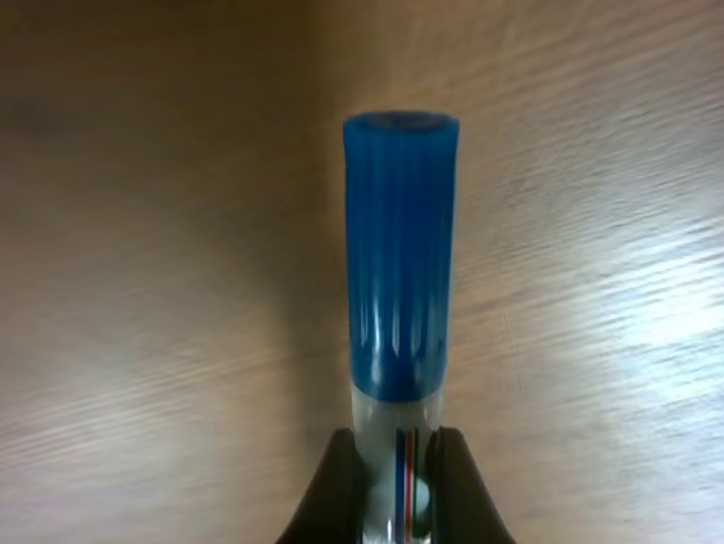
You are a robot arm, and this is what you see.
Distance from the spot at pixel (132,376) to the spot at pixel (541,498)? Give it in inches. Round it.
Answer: 5
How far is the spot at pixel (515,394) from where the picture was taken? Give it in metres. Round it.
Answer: 0.14
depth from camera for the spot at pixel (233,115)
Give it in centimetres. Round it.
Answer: 11
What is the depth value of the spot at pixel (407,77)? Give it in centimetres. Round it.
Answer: 10
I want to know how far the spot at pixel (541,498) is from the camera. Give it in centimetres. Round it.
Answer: 15
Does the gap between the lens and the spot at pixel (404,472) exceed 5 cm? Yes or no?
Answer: Yes
